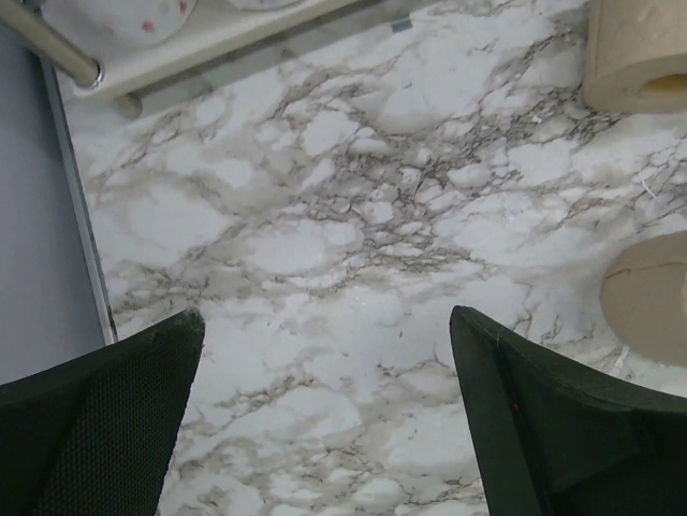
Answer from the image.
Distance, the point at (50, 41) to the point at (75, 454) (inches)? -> 15 in
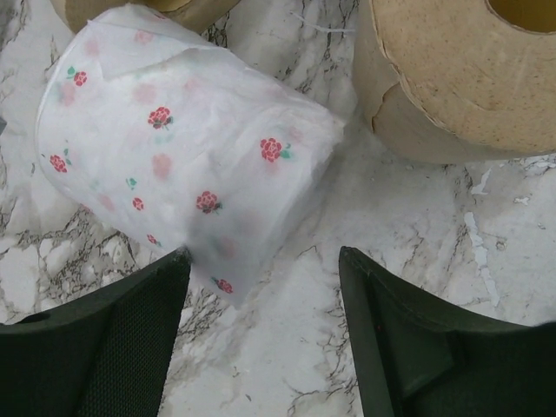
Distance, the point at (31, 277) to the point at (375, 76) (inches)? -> 12 in
